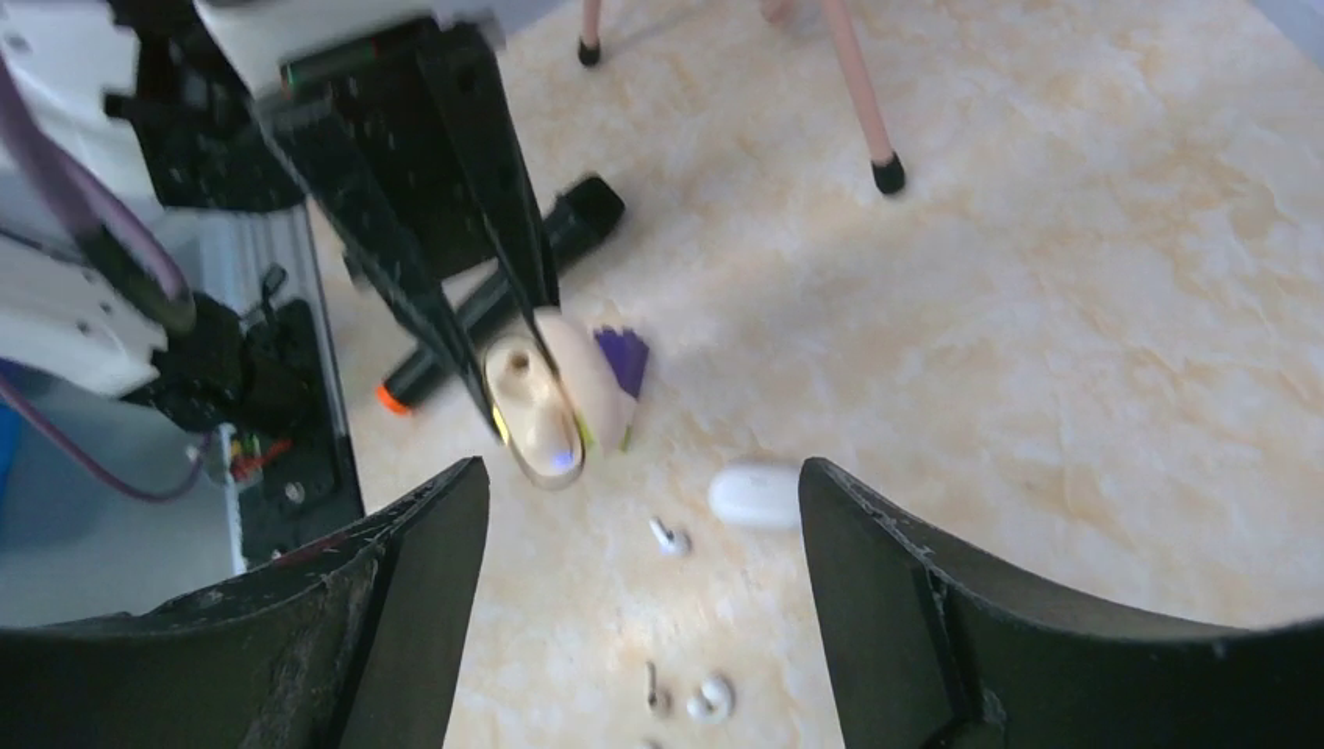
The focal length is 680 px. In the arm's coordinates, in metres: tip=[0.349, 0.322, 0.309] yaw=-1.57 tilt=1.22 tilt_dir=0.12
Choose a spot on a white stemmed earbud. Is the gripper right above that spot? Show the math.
White stemmed earbud: at (709, 706)
Going straight down, the gripper lands at: (796, 564)
Gap right in the image ≈ -0.057 m
Gap up in the image ≈ -0.082 m
Image right, in the arm's axes = (cos(yaw), sin(yaw)) = (cos(-1.57), sin(-1.57)) = (0.001, -1.000)
Image up, in the arm's axes = (-sin(yaw), cos(yaw)) = (1.000, 0.001)
Move = gap right × image right + gap up × image up = -0.057 × (0.001, -1.000) + (-0.082) × (1.000, 0.001) = (-0.082, 0.057) m
New position = tip + move = (0.349, 0.322) + (-0.082, 0.057) = (0.267, 0.379) m
Distance to move = √((-0.082)² + 0.057²) = 0.100 m
Lined up (within 0.02 m)? 0.100 ≥ 0.02, so no
